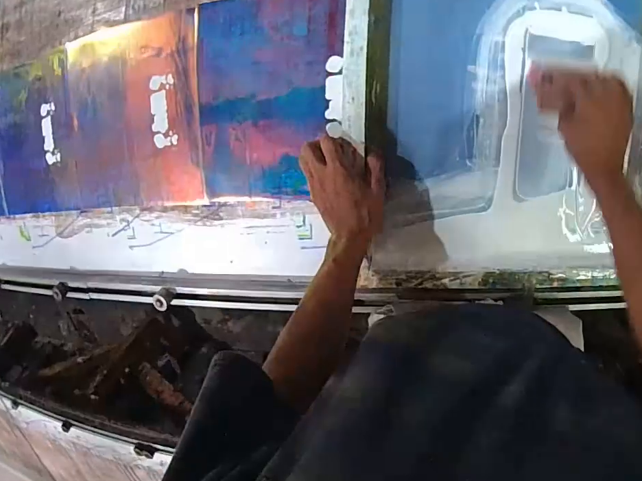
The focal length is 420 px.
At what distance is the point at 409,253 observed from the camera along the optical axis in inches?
23.84

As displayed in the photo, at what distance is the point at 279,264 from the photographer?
0.671 meters

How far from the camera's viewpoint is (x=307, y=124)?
0.584 metres

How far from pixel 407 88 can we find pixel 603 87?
25.3cm

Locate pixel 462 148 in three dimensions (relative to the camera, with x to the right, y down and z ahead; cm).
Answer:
(18.8, -12.7, 54.3)

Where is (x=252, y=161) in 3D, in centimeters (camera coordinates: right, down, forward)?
(-10.6, -11.4, 61.9)

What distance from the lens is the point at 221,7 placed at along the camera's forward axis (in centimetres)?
54.0

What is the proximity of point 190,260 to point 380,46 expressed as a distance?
454mm

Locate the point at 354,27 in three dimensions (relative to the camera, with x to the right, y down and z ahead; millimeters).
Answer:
(26, -260, 476)

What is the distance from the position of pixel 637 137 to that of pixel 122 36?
2.679 ft

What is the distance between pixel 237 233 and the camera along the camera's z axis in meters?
0.665

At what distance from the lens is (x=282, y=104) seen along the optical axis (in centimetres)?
58.1

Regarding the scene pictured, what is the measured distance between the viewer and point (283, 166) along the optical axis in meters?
0.616

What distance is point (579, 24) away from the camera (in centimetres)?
43.3

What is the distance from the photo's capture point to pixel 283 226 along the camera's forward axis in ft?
2.119
